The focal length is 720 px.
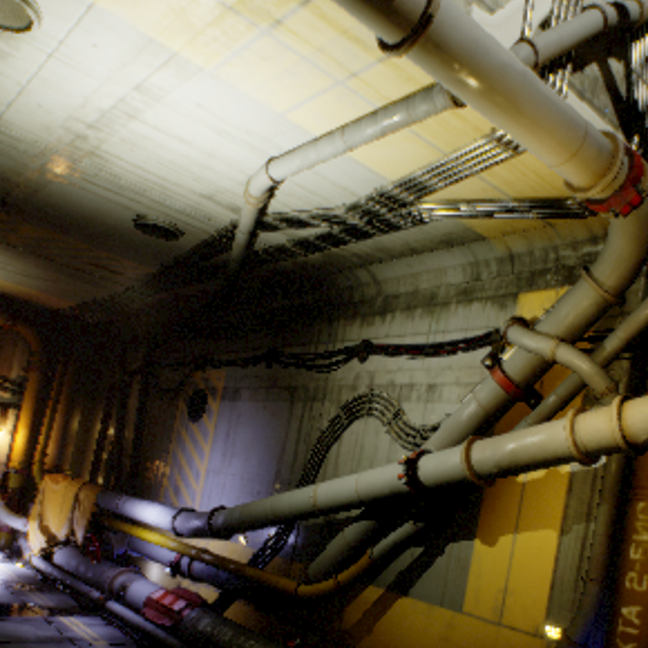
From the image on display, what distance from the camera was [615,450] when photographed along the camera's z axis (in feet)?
22.9

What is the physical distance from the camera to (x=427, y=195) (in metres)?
9.49

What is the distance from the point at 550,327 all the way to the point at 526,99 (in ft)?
10.0

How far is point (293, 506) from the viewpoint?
1074 cm

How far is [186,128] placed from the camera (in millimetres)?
9256

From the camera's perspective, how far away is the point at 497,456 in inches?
312

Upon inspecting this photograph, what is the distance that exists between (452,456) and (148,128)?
543 cm

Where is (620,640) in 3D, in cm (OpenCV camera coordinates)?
(317, 337, 696)

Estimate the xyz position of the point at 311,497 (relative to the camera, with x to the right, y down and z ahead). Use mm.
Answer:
(-177, 2629, 10423)

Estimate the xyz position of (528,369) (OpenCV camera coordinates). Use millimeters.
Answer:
(2528, 609, 8712)

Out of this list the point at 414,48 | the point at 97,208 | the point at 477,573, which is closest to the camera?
the point at 414,48

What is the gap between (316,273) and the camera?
13.5 m

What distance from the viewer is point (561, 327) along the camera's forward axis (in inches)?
333

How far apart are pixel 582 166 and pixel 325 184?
376 centimetres

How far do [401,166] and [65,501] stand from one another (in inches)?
548

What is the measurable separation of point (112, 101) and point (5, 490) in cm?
1495

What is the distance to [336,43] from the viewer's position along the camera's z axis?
704 cm

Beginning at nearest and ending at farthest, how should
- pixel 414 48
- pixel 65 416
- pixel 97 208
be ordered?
pixel 414 48
pixel 97 208
pixel 65 416

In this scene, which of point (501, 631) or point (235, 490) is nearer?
point (501, 631)

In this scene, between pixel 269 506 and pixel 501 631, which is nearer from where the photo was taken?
pixel 501 631

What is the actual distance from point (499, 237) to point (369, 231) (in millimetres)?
1857

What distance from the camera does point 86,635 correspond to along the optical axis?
12105mm

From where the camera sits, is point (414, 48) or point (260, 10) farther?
point (260, 10)
